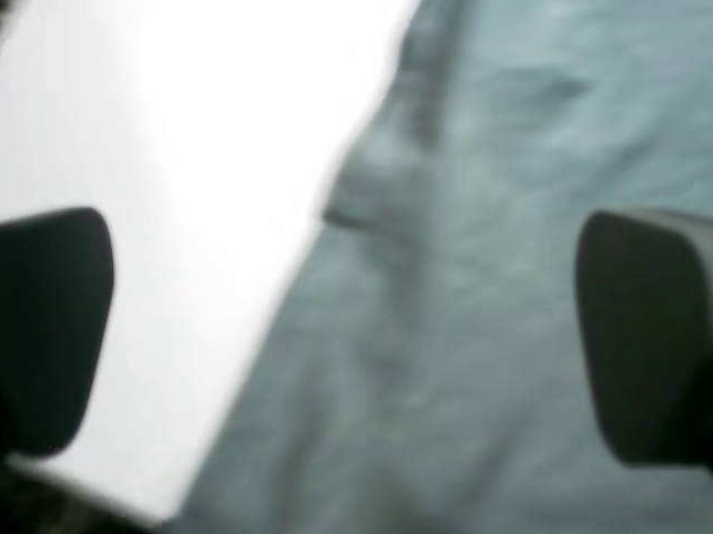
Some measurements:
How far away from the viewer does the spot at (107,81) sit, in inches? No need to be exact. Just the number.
10
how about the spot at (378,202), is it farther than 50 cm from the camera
nope
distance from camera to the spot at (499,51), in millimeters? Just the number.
233
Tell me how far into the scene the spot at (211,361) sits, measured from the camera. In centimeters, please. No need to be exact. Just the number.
21
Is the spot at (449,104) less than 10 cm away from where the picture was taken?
nope
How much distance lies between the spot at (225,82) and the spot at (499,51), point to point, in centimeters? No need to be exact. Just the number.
11
